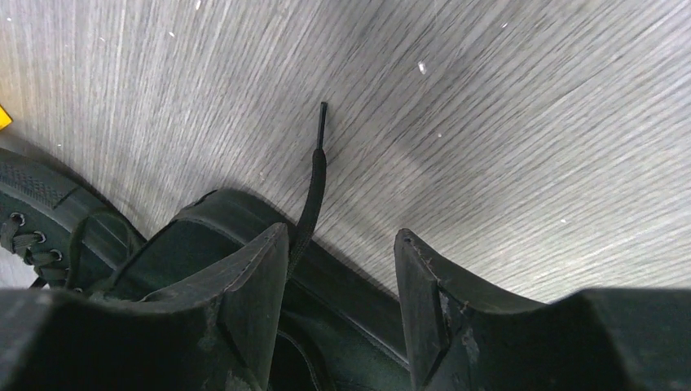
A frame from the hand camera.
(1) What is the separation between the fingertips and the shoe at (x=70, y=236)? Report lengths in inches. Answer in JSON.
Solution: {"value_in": 7.5}
